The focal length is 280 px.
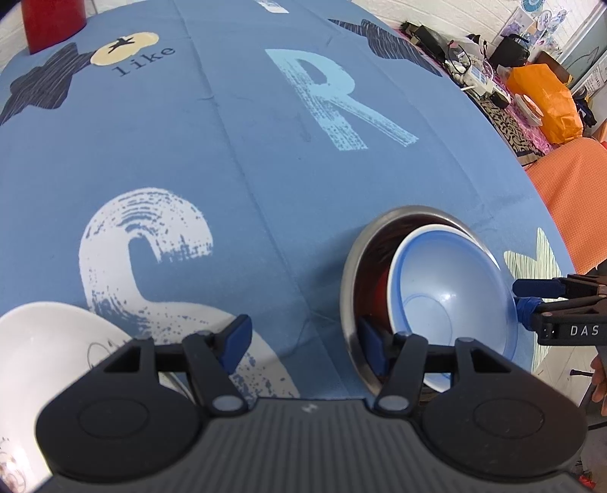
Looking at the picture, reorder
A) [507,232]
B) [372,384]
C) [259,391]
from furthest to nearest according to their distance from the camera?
[507,232] > [259,391] > [372,384]

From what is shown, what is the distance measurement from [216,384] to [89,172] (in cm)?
22.1

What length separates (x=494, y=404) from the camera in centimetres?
5.1

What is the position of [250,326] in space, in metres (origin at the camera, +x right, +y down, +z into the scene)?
(-0.032, 0.037, 0.138)

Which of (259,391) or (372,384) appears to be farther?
(259,391)

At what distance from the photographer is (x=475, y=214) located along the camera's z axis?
280 millimetres

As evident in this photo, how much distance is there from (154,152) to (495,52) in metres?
1.53

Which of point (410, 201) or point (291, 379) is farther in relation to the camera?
point (410, 201)

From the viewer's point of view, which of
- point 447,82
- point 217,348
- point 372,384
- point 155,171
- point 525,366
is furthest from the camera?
point 447,82

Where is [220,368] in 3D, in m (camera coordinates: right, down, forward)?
(-0.027, 0.034, 0.075)

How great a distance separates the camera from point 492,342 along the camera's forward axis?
0.16 m

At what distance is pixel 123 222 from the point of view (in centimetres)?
17.2

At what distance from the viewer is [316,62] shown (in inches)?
12.52

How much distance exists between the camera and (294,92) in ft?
0.90

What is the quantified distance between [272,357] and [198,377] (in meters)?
0.10

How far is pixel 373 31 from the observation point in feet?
1.47

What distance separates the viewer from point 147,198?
18.4cm

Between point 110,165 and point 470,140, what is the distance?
44.2 cm

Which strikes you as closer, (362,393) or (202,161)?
(362,393)

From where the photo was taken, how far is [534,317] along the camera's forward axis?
5.74 inches

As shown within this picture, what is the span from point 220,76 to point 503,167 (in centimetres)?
41.2

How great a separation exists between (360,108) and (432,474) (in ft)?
1.09

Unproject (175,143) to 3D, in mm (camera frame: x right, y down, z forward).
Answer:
(-118, -93, 209)
